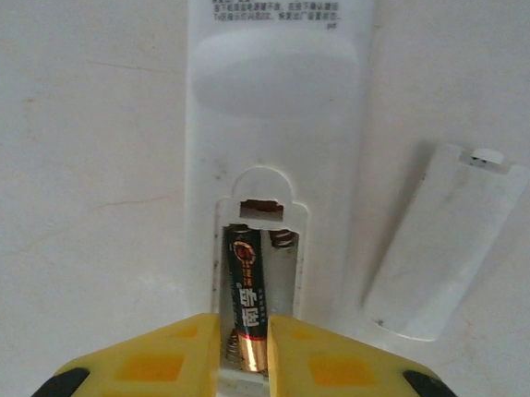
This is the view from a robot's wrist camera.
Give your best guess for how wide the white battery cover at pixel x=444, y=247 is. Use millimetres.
roughly 26mm

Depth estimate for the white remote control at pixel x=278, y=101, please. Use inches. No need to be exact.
The depth is 4in.

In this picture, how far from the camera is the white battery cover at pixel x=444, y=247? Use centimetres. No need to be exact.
That's 10cm.

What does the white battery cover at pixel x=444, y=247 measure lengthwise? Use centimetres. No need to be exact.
It measures roughly 6cm.

